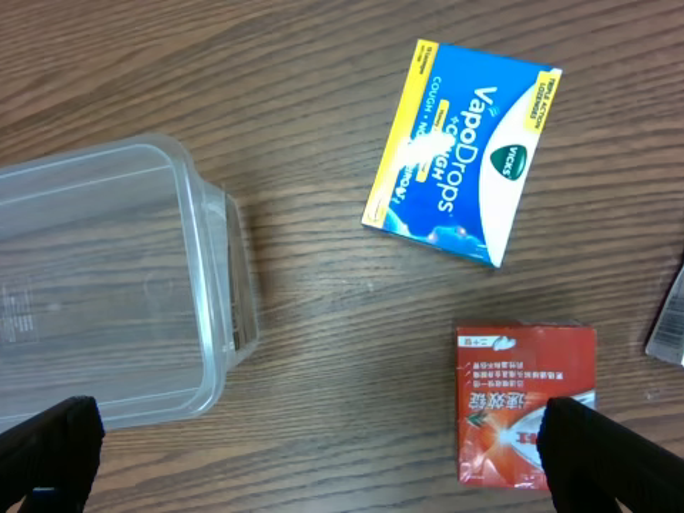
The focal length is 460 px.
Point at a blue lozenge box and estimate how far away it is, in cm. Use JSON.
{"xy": [478, 97], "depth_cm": 25.7}
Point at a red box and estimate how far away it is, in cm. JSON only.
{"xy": [525, 362], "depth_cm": 24.7}
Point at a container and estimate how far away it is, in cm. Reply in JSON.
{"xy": [76, 247], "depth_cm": 33.4}
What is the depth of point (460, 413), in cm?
25.2
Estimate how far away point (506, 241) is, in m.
0.25
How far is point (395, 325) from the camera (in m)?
0.29
